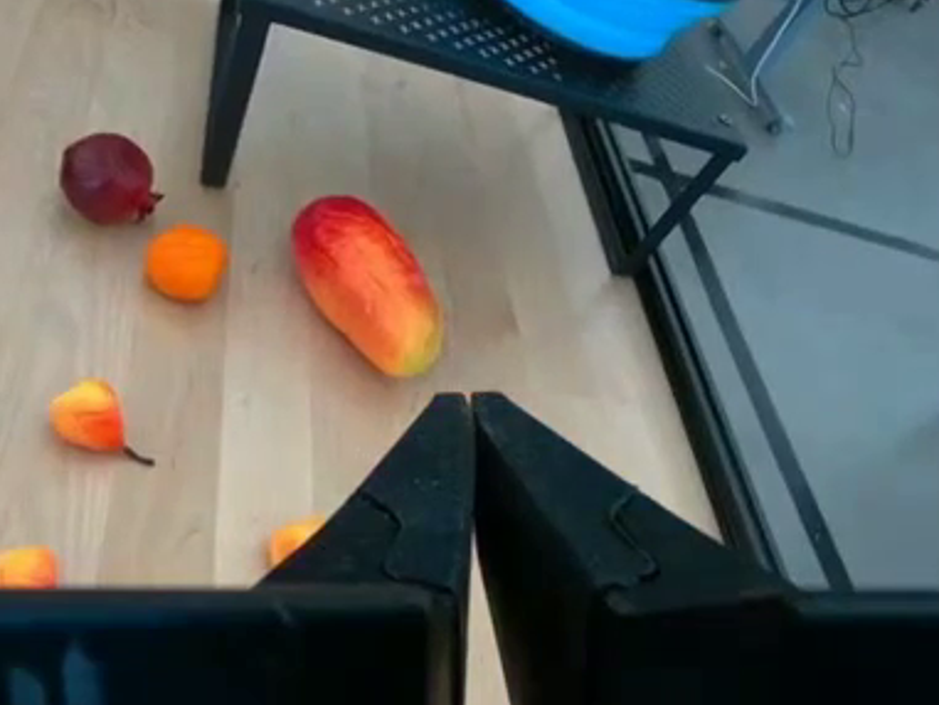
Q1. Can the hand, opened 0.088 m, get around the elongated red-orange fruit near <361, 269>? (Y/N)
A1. Y

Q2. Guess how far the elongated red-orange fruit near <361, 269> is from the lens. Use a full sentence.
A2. The elongated red-orange fruit near <361, 269> lies at roughly 43.0 cm from the camera.

